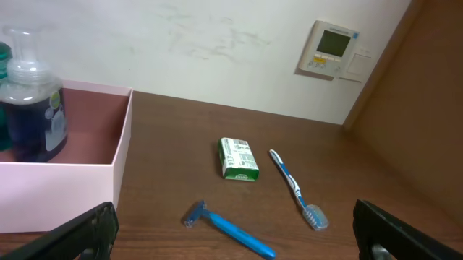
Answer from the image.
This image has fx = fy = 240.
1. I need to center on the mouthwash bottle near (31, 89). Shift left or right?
I'm going with left.
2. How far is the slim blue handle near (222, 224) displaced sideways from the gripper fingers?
About 0.4 inches to the left.
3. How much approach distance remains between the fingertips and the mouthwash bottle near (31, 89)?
7.5 inches along the approach axis.
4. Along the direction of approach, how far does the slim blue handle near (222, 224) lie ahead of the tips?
Approximately 5.5 inches.
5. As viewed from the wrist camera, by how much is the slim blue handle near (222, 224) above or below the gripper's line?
6.1 inches down.
